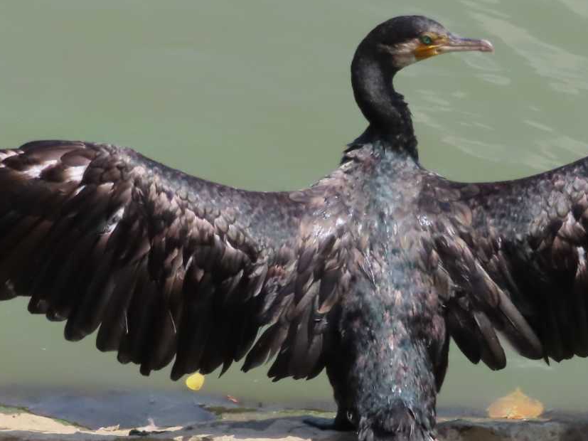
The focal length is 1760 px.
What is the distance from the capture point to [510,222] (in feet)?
20.1

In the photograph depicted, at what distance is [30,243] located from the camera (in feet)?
19.2

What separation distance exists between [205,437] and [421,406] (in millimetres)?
711

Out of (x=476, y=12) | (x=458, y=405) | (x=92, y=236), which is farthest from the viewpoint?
(x=476, y=12)

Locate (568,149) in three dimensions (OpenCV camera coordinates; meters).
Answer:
(1.26, -0.33, 8.20)

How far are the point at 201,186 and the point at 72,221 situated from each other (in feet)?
1.52

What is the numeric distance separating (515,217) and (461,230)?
19 cm

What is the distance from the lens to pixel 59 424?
20.6 feet

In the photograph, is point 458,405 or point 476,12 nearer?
point 458,405

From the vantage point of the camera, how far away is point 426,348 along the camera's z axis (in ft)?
19.4

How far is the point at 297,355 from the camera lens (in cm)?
593

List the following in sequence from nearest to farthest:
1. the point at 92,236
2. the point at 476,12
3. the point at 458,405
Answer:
the point at 92,236
the point at 458,405
the point at 476,12

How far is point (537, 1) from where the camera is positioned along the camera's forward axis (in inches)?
361

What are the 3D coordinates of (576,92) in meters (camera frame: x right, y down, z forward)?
(1.35, -0.61, 8.58)

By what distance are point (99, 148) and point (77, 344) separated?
163cm

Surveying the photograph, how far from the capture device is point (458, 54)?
9065mm

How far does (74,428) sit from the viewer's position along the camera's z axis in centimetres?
620

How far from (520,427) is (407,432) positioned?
56cm

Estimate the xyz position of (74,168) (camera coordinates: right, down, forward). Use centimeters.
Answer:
(-73, -17, 586)

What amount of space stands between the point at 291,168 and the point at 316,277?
2.05m

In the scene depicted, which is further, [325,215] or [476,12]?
[476,12]

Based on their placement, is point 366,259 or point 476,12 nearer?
point 366,259

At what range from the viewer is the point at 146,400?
22.5 feet
